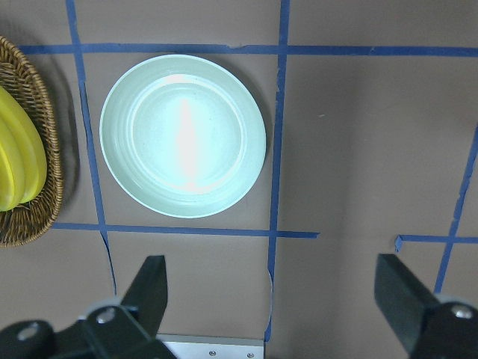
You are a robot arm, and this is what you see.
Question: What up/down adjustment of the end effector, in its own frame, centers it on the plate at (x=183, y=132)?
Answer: It's 0.038 m up.

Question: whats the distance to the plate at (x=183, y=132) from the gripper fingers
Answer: Around 0.296 m to the plate at (x=183, y=132).

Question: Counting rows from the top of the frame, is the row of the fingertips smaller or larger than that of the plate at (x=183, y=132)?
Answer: The row number is larger for the fingertips.

